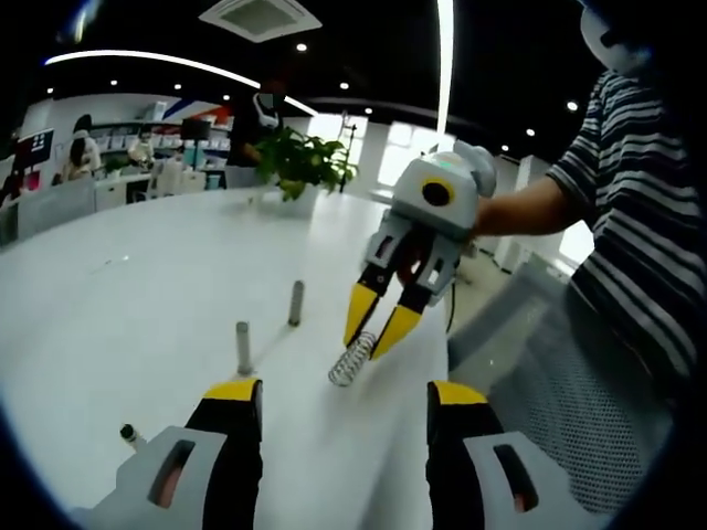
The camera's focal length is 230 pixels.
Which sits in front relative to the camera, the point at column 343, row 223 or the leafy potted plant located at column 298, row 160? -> the leafy potted plant located at column 298, row 160
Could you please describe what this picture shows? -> A person in a striped top uses a hand-held gripper with yellow-tipped fingers to hold a metal spring over a white table, while another gripper's jaws are visible in the foreground.
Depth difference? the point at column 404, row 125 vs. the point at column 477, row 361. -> approx. 3.898 m
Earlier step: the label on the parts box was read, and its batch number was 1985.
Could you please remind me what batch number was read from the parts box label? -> Batch number 1985.
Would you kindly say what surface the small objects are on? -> They are on a smooth white table in an office-like room.
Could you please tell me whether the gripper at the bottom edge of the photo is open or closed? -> It is open.
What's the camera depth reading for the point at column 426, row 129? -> approx. 4.061 m
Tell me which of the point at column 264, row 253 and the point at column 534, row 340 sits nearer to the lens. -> the point at column 534, row 340
